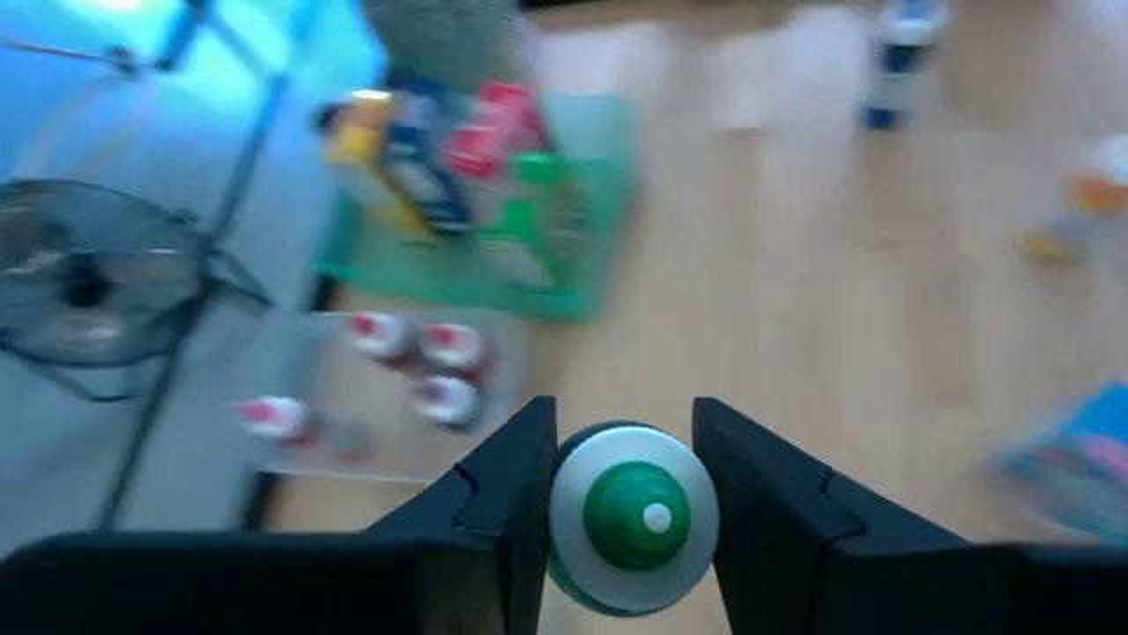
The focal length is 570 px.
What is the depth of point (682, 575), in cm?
8.4
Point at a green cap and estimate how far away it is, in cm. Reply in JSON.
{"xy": [637, 503], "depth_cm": 8.0}
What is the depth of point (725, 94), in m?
0.52
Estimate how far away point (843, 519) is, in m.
0.06
